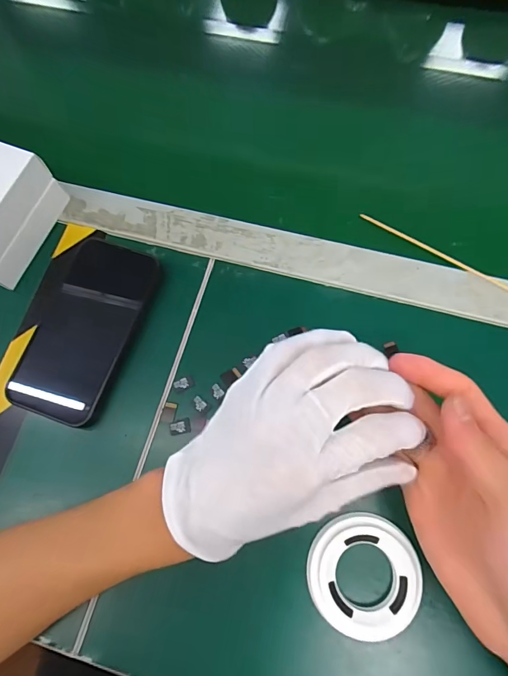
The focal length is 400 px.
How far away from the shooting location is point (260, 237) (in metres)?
0.345

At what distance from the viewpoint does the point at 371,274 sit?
1.096 feet

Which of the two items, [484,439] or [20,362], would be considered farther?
[20,362]

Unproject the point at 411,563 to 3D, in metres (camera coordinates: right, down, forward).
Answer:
(0.102, 0.146, 0.257)

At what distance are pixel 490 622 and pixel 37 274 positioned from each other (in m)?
0.399

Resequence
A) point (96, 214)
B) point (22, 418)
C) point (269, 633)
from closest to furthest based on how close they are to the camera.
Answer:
point (22, 418) < point (96, 214) < point (269, 633)

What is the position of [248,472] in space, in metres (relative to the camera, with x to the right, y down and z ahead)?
(-0.003, 0.071, 0.208)

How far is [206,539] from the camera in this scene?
0.231 metres

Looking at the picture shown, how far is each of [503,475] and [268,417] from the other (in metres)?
0.115

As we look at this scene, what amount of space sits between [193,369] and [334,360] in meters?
0.141

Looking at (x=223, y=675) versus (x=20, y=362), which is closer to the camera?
(x=20, y=362)

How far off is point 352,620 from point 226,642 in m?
0.221

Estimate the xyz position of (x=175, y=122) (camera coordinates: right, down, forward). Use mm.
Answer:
(-161, -441, 812)

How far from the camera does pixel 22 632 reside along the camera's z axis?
0.232m

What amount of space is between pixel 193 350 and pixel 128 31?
68.5 centimetres

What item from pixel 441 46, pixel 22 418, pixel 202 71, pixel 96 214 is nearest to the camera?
pixel 22 418

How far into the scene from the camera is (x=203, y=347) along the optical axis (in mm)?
319

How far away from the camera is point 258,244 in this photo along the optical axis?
0.344 m

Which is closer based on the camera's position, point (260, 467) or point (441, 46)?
point (260, 467)

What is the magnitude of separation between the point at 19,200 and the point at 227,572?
1.328 feet

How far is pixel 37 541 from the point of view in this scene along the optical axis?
0.237 meters

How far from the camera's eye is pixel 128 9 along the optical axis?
0.619 meters

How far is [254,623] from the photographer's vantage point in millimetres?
412
